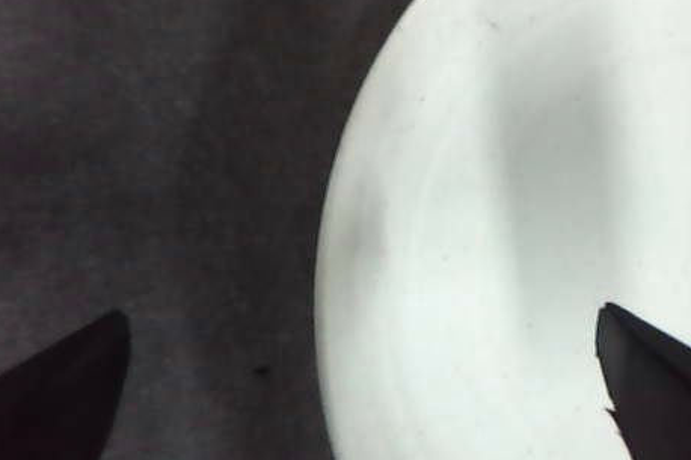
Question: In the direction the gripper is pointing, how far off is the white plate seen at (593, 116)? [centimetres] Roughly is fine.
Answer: 6 cm

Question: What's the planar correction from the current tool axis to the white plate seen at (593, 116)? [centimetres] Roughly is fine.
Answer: 6 cm to the right; 2 cm up

